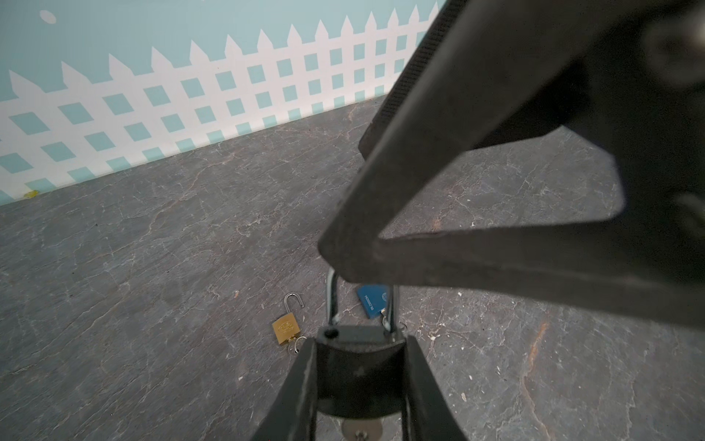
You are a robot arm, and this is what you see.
If you stretched a string from the black padlock seen at <358, 377> straight to the table seen at <152, 267>, how long would it be in cm? Digits only.
37.4

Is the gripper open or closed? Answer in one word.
Closed

Is the black padlock seen at <358, 377> nearer the camera than the spot at pixel <508, 252> is?
no

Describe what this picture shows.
A dark gripper reaches over a grey stone-patterned surface with a small brass padlock and a blue item on it, in front of a pale blue backdrop with a white picket fence.

For this image, determine the depth of the table seen at <152, 267>. In cm, please. Digits only.
33.3

Would you say the spot at pixel <610, 401> is behind the spot at pixel <412, 400>, depth-wise, from the camera's view?
yes

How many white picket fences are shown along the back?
There is one white picket fence.

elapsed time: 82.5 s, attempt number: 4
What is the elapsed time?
The elapsed time is 82.5 s.

